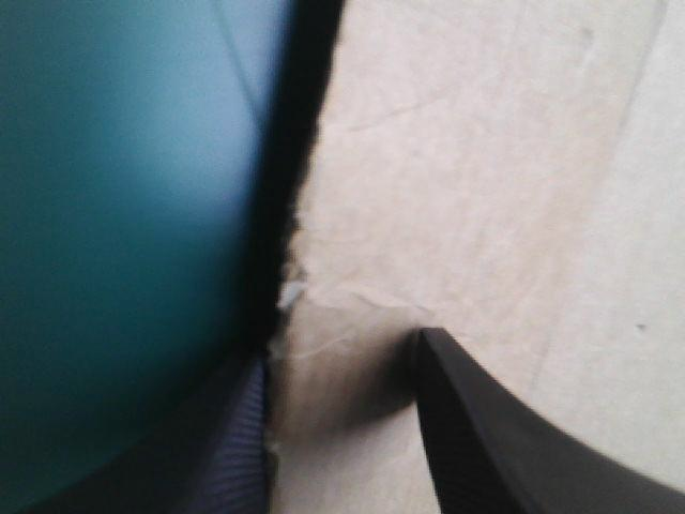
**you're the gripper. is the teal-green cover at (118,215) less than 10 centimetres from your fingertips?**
yes

